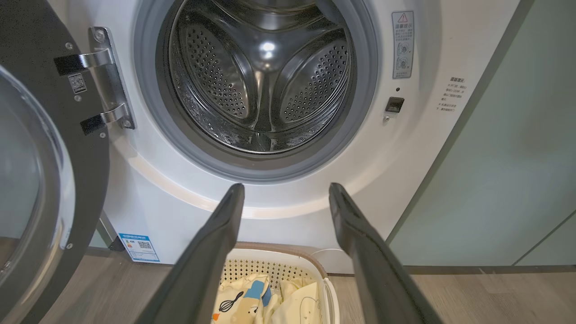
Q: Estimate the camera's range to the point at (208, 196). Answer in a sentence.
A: From the viewpoint of this photo, the point at (208, 196) is 42.3cm away.
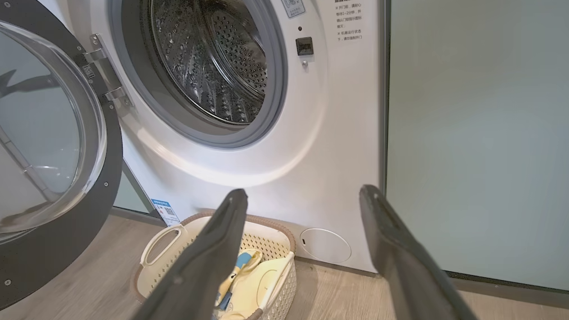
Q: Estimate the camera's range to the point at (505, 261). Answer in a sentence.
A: From the viewpoint of this photo, the point at (505, 261) is 41.7cm away.
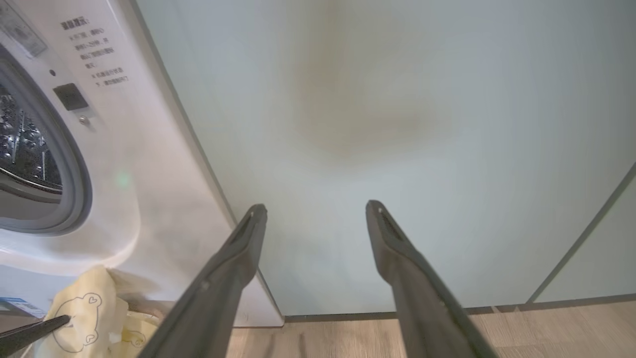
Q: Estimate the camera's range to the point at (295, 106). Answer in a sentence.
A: From the viewpoint of this photo, the point at (295, 106) is 19.6cm away.
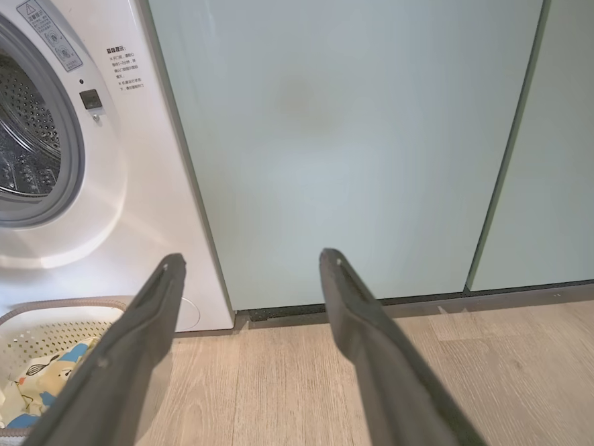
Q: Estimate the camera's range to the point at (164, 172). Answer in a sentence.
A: From the viewpoint of this photo, the point at (164, 172) is 43.0cm away.
